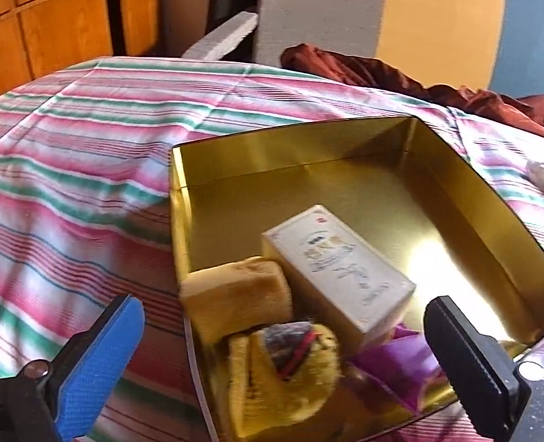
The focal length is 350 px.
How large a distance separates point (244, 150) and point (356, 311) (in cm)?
20.7

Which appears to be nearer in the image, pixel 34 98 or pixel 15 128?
pixel 15 128

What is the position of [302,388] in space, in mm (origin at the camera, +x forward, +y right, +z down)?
(167, 15, 89)

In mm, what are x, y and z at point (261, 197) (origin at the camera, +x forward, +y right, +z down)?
(336, -11, -23)

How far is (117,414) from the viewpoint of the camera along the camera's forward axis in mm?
189

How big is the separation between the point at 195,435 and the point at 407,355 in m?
0.140

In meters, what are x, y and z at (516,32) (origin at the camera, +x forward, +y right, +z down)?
(0.736, 0.750, -0.563)

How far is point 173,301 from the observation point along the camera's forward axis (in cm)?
25.5

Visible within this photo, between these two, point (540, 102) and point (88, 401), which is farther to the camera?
point (540, 102)

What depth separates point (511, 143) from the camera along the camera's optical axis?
42.8 centimetres

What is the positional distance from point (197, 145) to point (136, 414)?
0.784 feet

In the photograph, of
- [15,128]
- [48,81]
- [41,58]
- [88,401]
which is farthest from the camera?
[41,58]

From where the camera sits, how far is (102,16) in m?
0.873

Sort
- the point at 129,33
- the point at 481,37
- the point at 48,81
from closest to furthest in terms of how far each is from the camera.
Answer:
the point at 48,81, the point at 481,37, the point at 129,33

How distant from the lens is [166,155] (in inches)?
14.90

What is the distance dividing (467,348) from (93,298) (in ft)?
0.859

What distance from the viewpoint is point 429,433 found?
0.179 metres

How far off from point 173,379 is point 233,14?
3.675 feet

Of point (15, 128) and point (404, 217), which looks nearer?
point (404, 217)

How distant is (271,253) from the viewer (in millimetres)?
231

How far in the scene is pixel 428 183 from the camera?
35.3 centimetres

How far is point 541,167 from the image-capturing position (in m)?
0.351

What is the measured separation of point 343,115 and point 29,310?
43.1 centimetres
